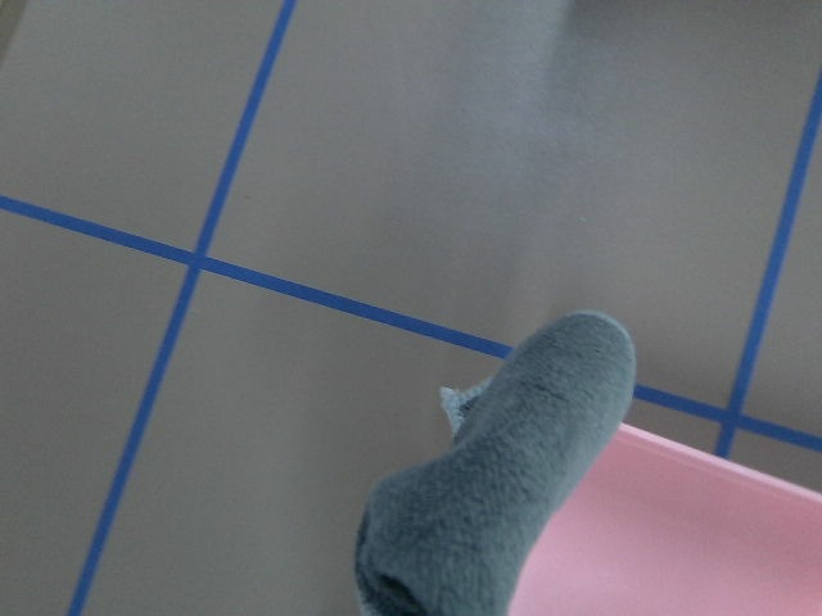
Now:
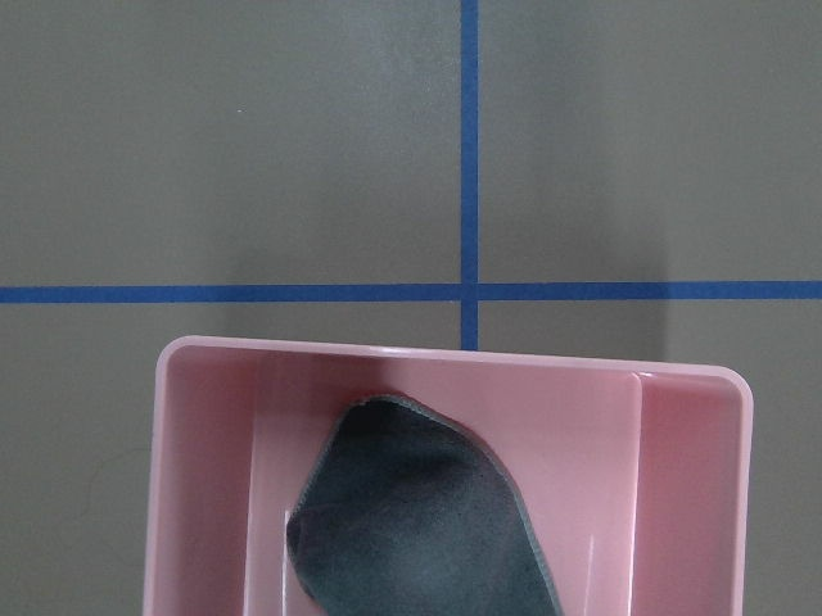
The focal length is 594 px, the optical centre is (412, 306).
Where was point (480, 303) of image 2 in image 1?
[739, 429]
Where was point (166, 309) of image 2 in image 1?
[478, 358]
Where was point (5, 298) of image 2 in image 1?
[347, 307]
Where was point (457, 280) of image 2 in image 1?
[725, 407]
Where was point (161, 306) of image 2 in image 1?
[475, 353]
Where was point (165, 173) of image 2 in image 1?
[509, 249]
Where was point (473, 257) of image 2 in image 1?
[745, 393]
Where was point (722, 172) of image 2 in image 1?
out of view
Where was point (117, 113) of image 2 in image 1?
[484, 190]
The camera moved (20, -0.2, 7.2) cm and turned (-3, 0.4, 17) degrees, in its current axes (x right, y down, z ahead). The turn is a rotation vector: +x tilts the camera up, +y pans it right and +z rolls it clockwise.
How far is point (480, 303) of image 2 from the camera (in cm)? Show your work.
Match in image 1: (739, 429)
Lens distortion: small
With the camera's turn undone = (739, 429) rotated by (3, -0.4, -17) degrees = (749, 298)
Parallax in x = 749 - 480 = 269 px
Pixels from centre = 749 - 412 = 337 px
Depth = (focal length * move right - pixels from centre * move ahead) / parallax = (594 * 20 - 337 * 7.2) / 269 = (11880 - 2426.4) / 269 = 9453.6 / 269 = 35.1 cm
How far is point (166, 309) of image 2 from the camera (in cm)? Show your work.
Match in image 1: (478, 358)
Lens distortion: small
With the camera's turn undone = (478, 358) rotated by (3, -0.4, -17) degrees = (481, 306)
Parallax in x = 481 - 166 = 315 px
Pixels from centre = 481 - 412 = 69 px
Depth = (focal length * move right - pixels from centre * move ahead) / parallax = (594 * 20 - 69 * 7.2) / 315 = (11880 - 496.8) / 315 = 11383.2 / 315 = 36.1 cm
